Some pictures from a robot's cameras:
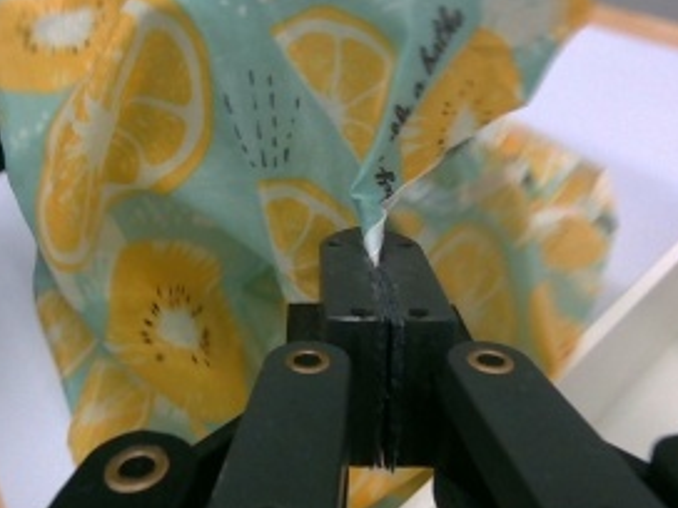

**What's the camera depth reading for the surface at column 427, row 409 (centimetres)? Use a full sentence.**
As far as I can tell, the surface at column 427, row 409 is 8.2 cm from the camera.

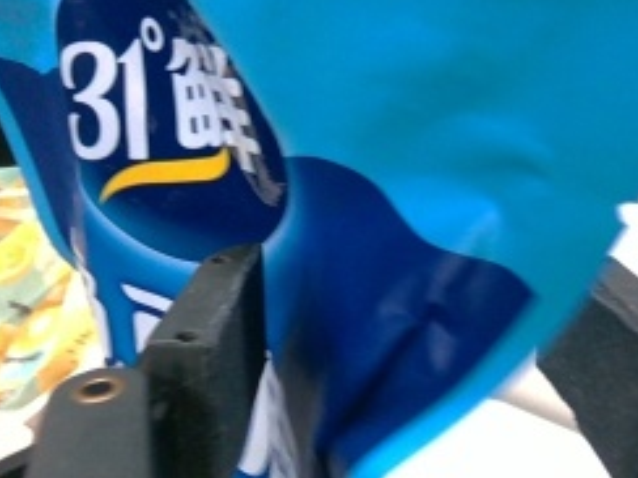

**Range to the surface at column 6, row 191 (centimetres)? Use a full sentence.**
Relative to the camera, the surface at column 6, row 191 sits at a depth of 36.3 cm.

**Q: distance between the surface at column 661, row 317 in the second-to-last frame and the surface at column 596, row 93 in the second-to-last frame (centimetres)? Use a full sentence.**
Taking depth into account, the surface at column 661, row 317 in the second-to-last frame and the surface at column 596, row 93 in the second-to-last frame are 23.4 cm apart.

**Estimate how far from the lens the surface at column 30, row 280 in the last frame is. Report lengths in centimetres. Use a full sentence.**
The surface at column 30, row 280 in the last frame appears at a camera distance of 25.6 cm.

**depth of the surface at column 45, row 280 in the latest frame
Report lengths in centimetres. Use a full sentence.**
The distance from the camera to the surface at column 45, row 280 in the latest frame is 26.0 cm.

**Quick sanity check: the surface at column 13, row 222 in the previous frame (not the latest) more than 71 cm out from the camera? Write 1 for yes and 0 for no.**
0

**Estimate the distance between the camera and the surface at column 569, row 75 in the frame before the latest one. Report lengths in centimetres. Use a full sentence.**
The surface at column 569, row 75 in the frame before the latest one lies at roughly 39.0 cm from the camera.

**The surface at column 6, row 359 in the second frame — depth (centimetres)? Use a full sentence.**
The camera depth at the surface at column 6, row 359 in the second frame is 24.0 cm.

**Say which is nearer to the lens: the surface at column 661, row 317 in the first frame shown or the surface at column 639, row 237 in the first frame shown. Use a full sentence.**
Between the surface at column 661, row 317 in the first frame shown and the surface at column 639, row 237 in the first frame shown, the lens is nearest to the surface at column 661, row 317 in the first frame shown.

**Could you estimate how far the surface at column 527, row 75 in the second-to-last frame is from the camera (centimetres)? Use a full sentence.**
The depth of the surface at column 527, row 75 in the second-to-last frame is 10.2 cm.

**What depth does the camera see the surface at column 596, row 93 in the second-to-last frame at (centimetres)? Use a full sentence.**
The camera is separated from the surface at column 596, row 93 in the second-to-last frame by 37.2 cm.

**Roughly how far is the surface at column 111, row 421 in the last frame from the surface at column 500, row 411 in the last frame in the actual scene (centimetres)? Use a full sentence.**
The vector from the surface at column 111, row 421 in the last frame to the surface at column 500, row 411 in the last frame has a length of 25.1 cm.

